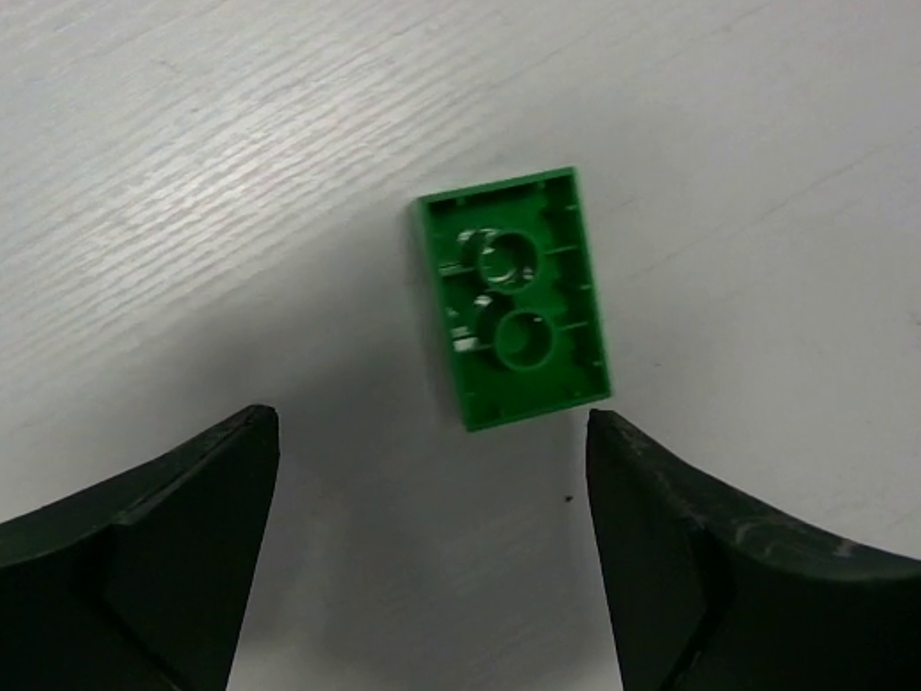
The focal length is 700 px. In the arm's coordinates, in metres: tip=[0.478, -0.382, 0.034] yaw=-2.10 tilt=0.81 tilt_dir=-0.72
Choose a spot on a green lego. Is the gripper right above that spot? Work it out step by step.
Green lego: at (508, 251)
Going straight down, the gripper lands at: (420, 414)
Offset right in the image ≈ 0.015 m
Offset up in the image ≈ 0.036 m
Image right, in the arm's axes = (cos(yaw), sin(yaw)) = (cos(-2.10), sin(-2.10)) = (-0.505, -0.863)
Image up, in the arm's axes = (-sin(yaw), cos(yaw)) = (0.863, -0.505)
Move = offset right × image right + offset up × image up = 0.015 × (-0.505, -0.863) + 0.036 × (0.863, -0.505) = (0.023, -0.031) m
New position = tip + move = (0.478, -0.382) + (0.023, -0.031) = (0.501, -0.413) m
Distance to move = √(0.023² + (-0.031)²) = 0.039 m
Lined up (within 0.02 m)? 0.039 ≥ 0.02, so no
